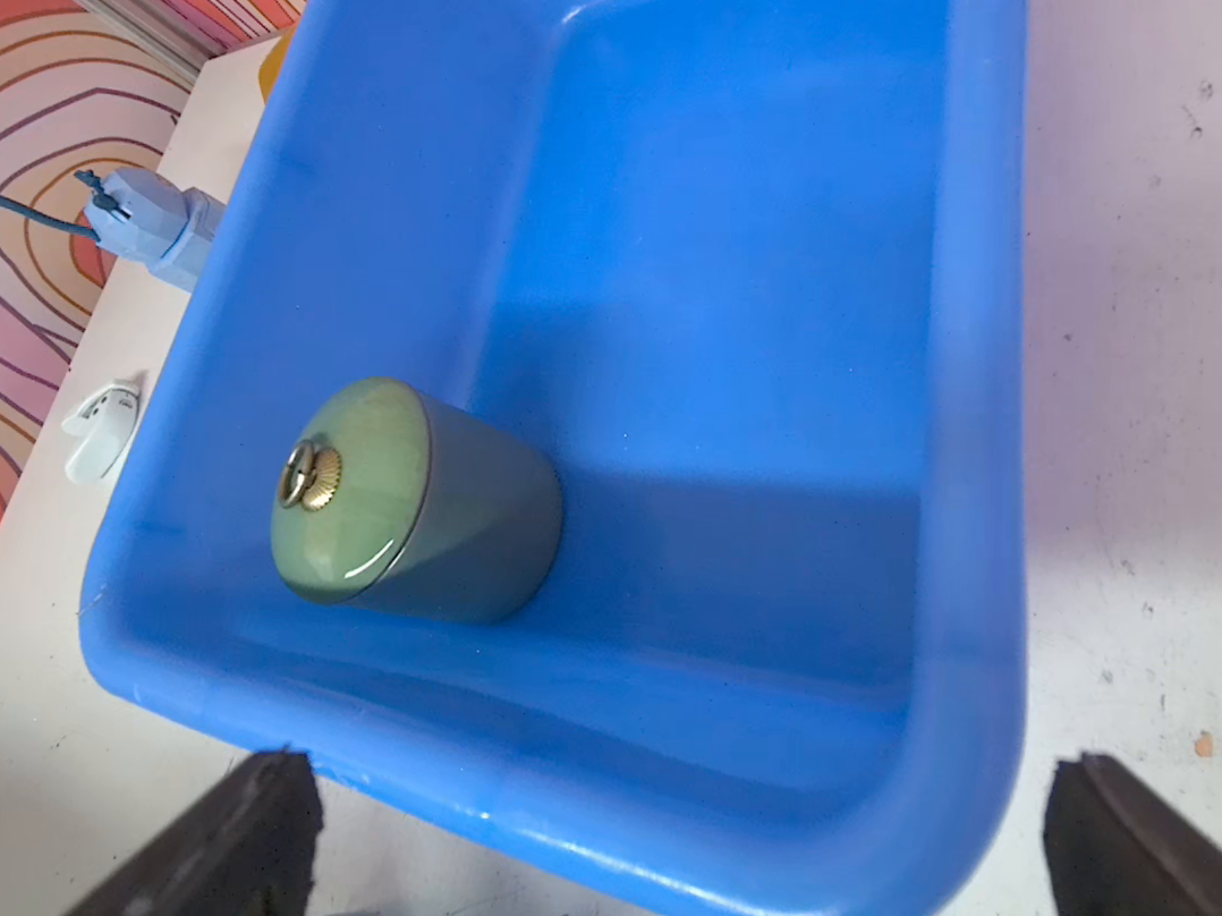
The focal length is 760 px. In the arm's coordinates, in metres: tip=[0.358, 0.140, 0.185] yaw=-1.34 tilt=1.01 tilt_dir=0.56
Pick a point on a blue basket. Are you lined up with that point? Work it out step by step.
Blue basket: at (960, 347)
Going straight down, the gripper lands at: (833, 796)
Offset right in the picture ≈ 0.034 m
Offset up in the picture ≈ 0.075 m
Picture right, in the arm's axes = (cos(yaw), sin(yaw)) = (cos(-1.34), sin(-1.34)) = (0.229, -0.973)
Picture up, in the arm's axes = (-sin(yaw), cos(yaw)) = (0.973, 0.229)
Move = offset right * picture right + offset up * picture up = 0.034 * (0.229, -0.973) + 0.075 * (0.973, 0.229) = (0.081, -0.016) m
Goal = tip + move = (0.358, 0.140) + (0.081, -0.016) = (0.439, 0.124) m
Length of the move = sqrt(0.081^2 + (-0.016)^2) = 0.083 m
Lined up (within 0.02 m)? 0.083 >= 0.02, so no
